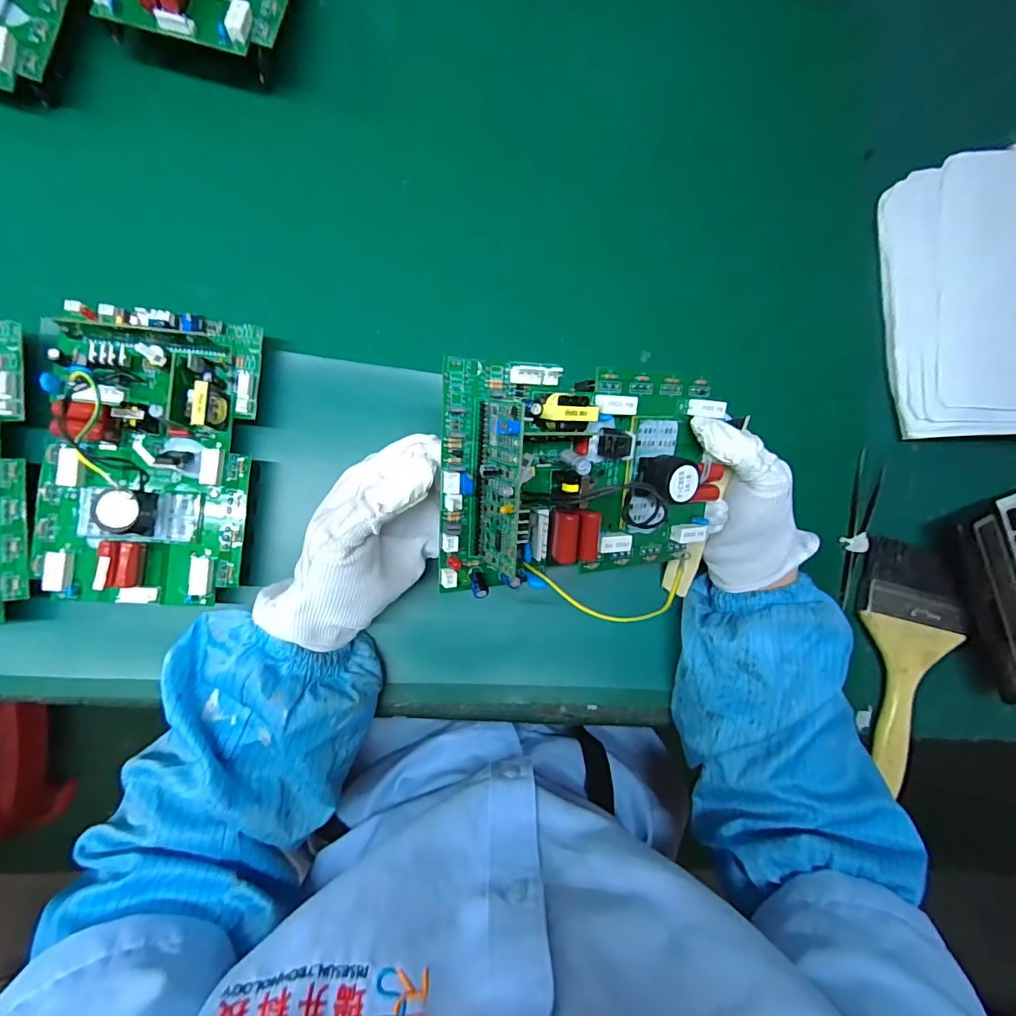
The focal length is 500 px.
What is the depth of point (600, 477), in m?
0.251
